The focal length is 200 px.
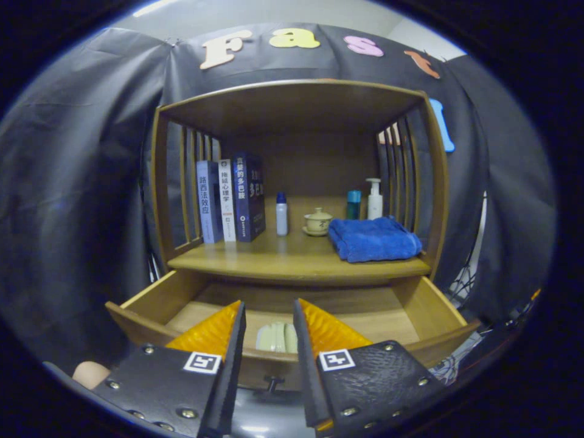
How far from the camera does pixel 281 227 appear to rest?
55.8cm

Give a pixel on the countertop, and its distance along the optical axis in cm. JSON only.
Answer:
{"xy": [297, 255], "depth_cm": 40.3}

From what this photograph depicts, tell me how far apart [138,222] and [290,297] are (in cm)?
61.0

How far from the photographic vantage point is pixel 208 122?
43.2 centimetres

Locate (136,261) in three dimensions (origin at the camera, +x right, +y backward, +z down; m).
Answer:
(-0.549, -0.537, 0.170)

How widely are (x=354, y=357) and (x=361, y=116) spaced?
54.3 cm

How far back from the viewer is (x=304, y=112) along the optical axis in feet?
1.402

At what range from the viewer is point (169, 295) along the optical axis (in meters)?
0.315

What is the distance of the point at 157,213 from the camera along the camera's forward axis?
0.324 meters

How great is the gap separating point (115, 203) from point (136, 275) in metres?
0.306

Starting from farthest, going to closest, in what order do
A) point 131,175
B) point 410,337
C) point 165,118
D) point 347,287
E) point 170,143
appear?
point 170,143 → point 131,175 → point 347,287 → point 165,118 → point 410,337

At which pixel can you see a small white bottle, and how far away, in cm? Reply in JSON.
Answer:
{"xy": [282, 215], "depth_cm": 55.0}

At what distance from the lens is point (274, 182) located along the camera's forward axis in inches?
24.89

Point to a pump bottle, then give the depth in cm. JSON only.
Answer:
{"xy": [375, 198], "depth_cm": 53.9}

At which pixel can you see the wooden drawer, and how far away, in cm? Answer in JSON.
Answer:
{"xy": [423, 306], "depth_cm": 27.5}

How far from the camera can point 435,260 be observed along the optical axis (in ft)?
0.952

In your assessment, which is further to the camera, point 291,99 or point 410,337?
point 291,99

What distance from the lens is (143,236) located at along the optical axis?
23.09 inches

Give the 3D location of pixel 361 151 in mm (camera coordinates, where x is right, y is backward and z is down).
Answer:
(233, -600, -257)

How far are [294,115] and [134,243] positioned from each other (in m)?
0.704

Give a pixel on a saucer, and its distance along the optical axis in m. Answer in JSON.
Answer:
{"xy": [316, 233], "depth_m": 0.538}

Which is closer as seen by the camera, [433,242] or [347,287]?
[433,242]

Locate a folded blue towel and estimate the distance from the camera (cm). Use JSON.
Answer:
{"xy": [373, 239], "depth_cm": 35.5}
